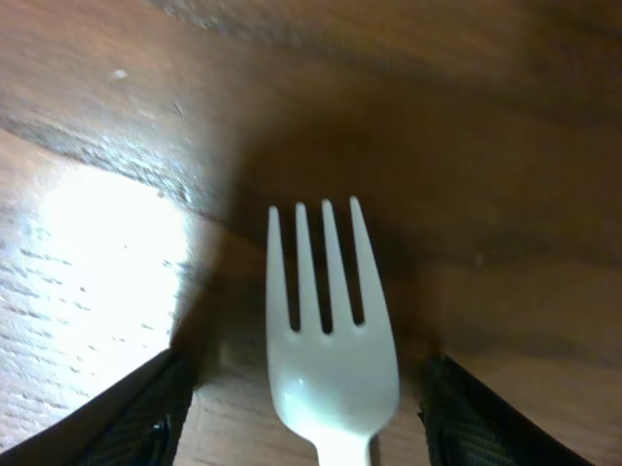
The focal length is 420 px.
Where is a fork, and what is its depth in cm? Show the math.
Location: (334, 374)
Opposite edges: (268, 342), (390, 328)
Span in pixels = √((390 - 268)² + (342 - 328)²) = 123 px
Actual span ≈ 2.5 cm
Distance from the camera = focal length · actual span / span in pixels = 420 · 2.5 / 123 = 8.5 cm
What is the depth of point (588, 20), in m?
0.070
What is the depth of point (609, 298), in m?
0.089
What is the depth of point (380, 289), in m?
0.083
